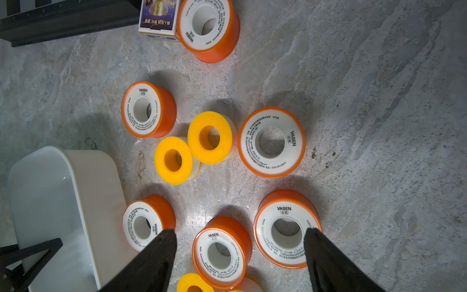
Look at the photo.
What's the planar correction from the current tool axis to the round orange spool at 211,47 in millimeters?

left: 29 mm / up: 96 mm

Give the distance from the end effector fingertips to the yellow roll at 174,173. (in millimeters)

137 mm

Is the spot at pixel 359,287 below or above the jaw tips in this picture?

below

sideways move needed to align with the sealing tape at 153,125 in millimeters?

left: 108 mm

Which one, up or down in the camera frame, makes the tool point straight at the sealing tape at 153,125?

up

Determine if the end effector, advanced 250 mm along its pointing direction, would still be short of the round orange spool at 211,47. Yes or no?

no

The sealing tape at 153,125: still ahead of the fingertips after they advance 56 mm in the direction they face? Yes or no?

yes

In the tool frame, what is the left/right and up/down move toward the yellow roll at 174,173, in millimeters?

left: 80 mm / down: 35 mm

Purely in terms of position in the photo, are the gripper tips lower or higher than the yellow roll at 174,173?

lower

